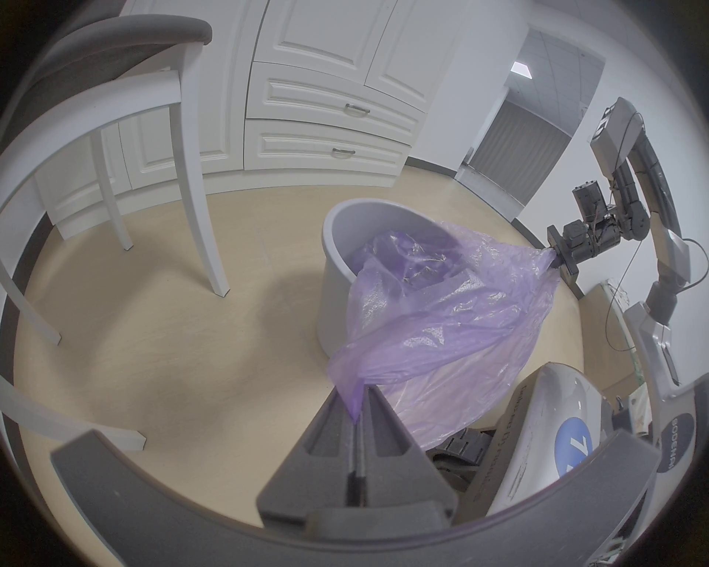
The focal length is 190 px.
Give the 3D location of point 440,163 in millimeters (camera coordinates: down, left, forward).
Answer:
(-1362, -976, 1820)

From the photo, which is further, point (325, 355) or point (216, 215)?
point (216, 215)

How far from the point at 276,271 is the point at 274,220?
0.22 m

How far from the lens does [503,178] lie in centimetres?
423.6

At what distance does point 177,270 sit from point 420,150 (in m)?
2.04

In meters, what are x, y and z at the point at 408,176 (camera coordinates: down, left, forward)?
(-0.848, -0.428, 1.350)

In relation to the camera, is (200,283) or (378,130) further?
(378,130)

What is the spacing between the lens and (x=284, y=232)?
1.758 ft

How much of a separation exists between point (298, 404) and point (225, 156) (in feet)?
2.42

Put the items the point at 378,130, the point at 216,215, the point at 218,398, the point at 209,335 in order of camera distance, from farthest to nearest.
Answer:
the point at 378,130, the point at 216,215, the point at 209,335, the point at 218,398

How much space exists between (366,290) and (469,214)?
4.940 ft

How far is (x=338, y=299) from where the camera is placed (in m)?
0.20

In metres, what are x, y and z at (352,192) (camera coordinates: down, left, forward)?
(-0.426, 0.004, 0.836)

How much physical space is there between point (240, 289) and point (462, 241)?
0.43 m

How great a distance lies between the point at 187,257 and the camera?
381mm

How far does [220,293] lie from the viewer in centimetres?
34.7

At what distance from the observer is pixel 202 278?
0.36 m

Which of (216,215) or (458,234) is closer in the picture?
(458,234)

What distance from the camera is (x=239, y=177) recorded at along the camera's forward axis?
57.8 centimetres

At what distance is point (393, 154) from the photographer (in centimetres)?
83.1

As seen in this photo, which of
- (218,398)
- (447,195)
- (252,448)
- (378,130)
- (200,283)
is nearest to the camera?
(252,448)

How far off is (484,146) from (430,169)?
4890 mm

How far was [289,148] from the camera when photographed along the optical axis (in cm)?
59.0
